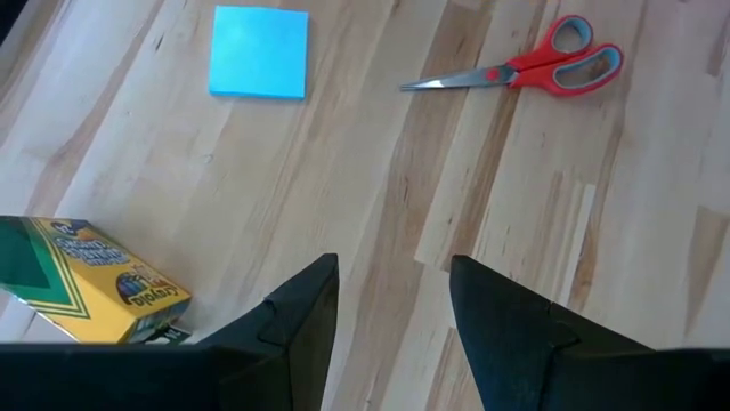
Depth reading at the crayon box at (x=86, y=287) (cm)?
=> 20.3cm
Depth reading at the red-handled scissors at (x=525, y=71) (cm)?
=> 32.5cm
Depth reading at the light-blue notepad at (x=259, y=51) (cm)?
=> 30.6cm
